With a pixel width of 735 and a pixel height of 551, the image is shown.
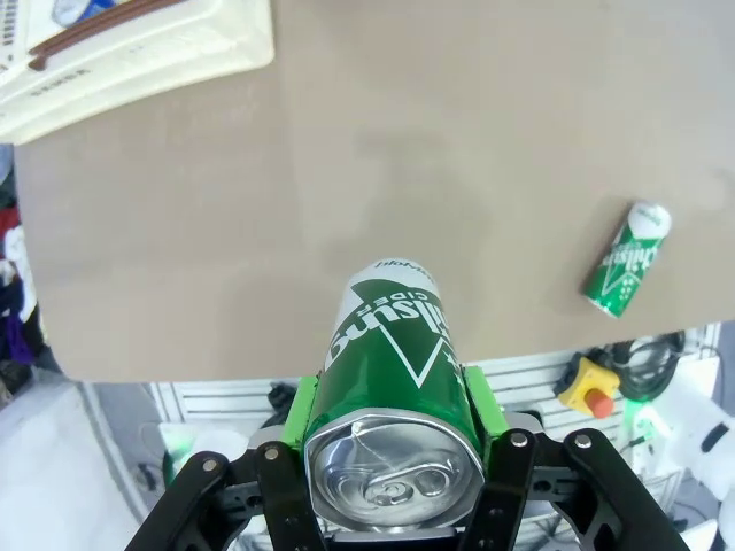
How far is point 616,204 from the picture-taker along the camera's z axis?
16.56 inches

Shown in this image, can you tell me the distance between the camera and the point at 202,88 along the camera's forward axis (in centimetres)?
39.1

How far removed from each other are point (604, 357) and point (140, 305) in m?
0.682

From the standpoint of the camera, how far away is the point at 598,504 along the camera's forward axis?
81mm

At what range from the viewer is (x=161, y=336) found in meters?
0.464

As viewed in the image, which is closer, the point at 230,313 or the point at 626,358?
the point at 230,313

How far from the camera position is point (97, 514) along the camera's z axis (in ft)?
4.479

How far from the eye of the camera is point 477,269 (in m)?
0.441

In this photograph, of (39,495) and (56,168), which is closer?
(56,168)

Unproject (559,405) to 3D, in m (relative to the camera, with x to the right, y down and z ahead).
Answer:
(0.323, 0.210, 0.637)

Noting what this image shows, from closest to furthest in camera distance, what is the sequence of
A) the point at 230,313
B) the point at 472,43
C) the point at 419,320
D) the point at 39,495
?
the point at 419,320 → the point at 472,43 → the point at 230,313 → the point at 39,495

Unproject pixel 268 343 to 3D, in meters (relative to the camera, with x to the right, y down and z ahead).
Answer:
(-0.117, 0.070, 0.464)

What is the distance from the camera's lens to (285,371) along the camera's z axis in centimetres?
47.2

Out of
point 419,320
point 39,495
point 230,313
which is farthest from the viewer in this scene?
point 39,495

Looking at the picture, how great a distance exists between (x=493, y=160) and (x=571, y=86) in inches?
5.17

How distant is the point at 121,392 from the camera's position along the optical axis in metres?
1.504

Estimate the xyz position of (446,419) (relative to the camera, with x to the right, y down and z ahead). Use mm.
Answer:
(19, 34, 97)

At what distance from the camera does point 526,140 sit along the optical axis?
15.96 inches

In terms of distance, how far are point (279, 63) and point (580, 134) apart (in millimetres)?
336

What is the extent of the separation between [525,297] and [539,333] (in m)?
0.050

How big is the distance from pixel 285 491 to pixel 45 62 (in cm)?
32.4

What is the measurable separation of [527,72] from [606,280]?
24.2 cm

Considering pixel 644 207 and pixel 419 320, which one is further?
pixel 644 207
